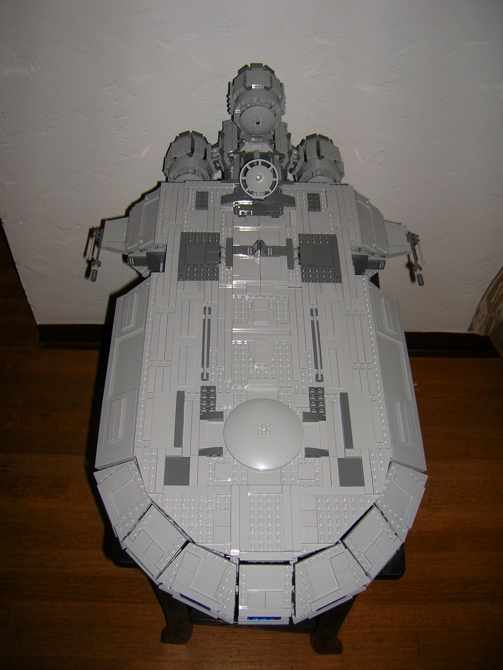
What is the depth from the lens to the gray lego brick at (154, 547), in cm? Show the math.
Opposite edges: (171, 522), (137, 564)
Physical size parallel to the image plane ≈ 5.2 cm
Size in the image = √((171 − 137)² + (564 − 522)²) = 54 px
Focal length ≈ 660 px
Distance from the camera = focal length × physical size ÷ size in the image = 660 × 5.2 ÷ 54 = 63.6 cm
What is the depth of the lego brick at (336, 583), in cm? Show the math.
Opposite edges: (293, 617), (370, 579)
Physical size parallel to the image plane ≈ 8.1 cm
Size in the image = √((370 − 293)² + (617 − 579)²) = 86 px
Distance from the camera = focal length × physical size ÷ size in the image = 660 × 8.1 ÷ 86 = 62.2 cm
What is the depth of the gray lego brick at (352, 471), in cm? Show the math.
Opposite edges: (350, 456), (350, 486)
Physical size parallel to the image plane ≈ 2.9 cm
Size in the image = 486 − 456 = 30 px
Distance from the camera = focal length × physical size ÷ size in the image = 660 × 2.9 ÷ 30 = 63.8 cm
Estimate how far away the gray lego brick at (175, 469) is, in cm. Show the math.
Opposite edges: (176, 456), (176, 485)
Physical size parallel to the image plane ≈ 2.8 cm
Size in the image = 485 − 456 = 29 px
Distance from the camera = focal length × physical size ÷ size in the image = 660 × 2.8 ÷ 29 = 63.7 cm
